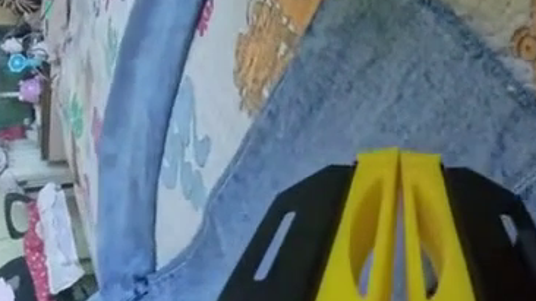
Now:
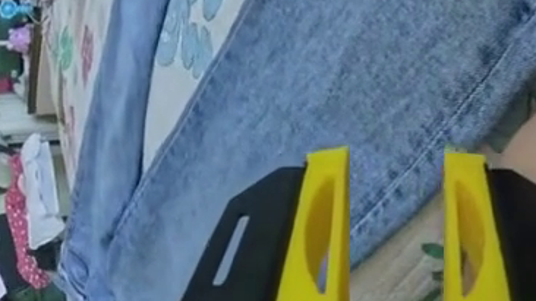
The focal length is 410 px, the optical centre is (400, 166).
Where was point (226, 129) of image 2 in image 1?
[222, 259]
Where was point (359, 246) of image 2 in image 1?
out of view
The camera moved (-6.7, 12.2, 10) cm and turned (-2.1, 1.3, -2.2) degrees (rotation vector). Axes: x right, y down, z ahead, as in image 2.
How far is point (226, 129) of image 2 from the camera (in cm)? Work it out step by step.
In image 1: (222, 259)
Lens distortion: too large to triangulate
Depth by eye ~ 36.3 cm
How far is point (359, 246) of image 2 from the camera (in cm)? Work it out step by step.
In image 1: out of view, so can't triangulate
Depth by eye ~ 26.7 cm
